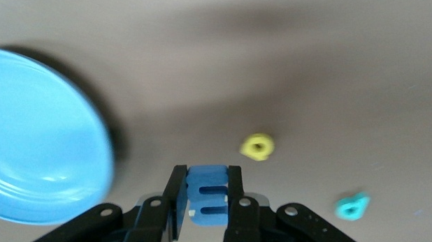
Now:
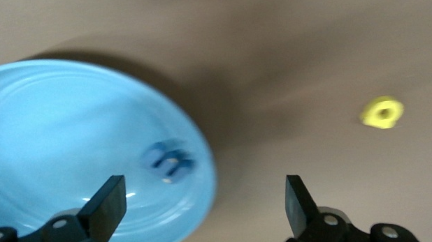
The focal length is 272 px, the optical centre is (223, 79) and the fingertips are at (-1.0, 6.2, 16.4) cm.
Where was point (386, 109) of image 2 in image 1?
[260, 144]
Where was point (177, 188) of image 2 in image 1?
[87, 173]
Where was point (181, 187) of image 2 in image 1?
[89, 173]
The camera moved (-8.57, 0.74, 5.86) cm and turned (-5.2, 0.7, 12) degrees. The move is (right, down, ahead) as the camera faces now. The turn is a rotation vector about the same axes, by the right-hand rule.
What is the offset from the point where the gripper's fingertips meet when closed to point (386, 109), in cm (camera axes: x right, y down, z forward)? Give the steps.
Match in image 1: (260, 144)
Lens distortion: small
Corrected for the turn = (260, 144) rotated by (5.2, -0.7, -12) degrees = (266, 110)
Shift in x = 266 − 386 = -120 px
Pixels from centre = 266 − 223 = 43 px
Depth = (focal length × move right − pixels from centre × move ahead) ÷ shift = (272 × (-8.57) − 43 × 5.86) ÷ (-120) = (-2331.04 − 251.98) ÷ (-120) = -2583.02 ÷ (-120) = 21.5 cm
Right of the camera = (x − centre x) × depth ÷ focal length = (386 − 223) × 21.5 ÷ 272 = 12.9 cm
Down from the camera = (y − centre y) × depth ÷ focal length = (109 − 79) × 21.5 ÷ 272 = 2.4 cm
Offset = (right, down, depth) − fingertips = (12.9, 2.4, 21.5) − (-1.0, 6.2, 16.4) = (13.9, -3.8, 5.1) cm
Would the fingertips close on that exact spot? no
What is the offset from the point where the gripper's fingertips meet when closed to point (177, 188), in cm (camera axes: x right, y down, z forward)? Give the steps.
Match in image 1: (87, 173)
Lens distortion: small
Corrected for the turn = (87, 173) rotated by (5.2, -0.7, -12) degrees = (107, 172)
Shift in x = 107 − 177 = -70 px
Pixels from centre = 107 − 223 = -116 px
Depth = (focal length × move right − pixels from centre × move ahead) ÷ shift = (272 × (-8.57) − (-116) × 5.86) ÷ (-70) = (-2331.04 − (-679.76)) ÷ (-70) = -1651.28 ÷ (-70) = 23.6 cm
Right of the camera = (x − centre x) × depth ÷ focal length = (177 − 223) × 23.6 ÷ 272 = -4.0 cm
Down from the camera = (y − centre y) × depth ÷ focal length = (188 − 79) × 23.6 ÷ 272 = 9.5 cm
Offset = (right, down, depth) − fingertips = (-4.0, 9.5, 23.6) − (-1.0, 6.2, 16.4) = (-3.0, 3.3, 7.2) cm
Would the fingertips close on that exact spot? no
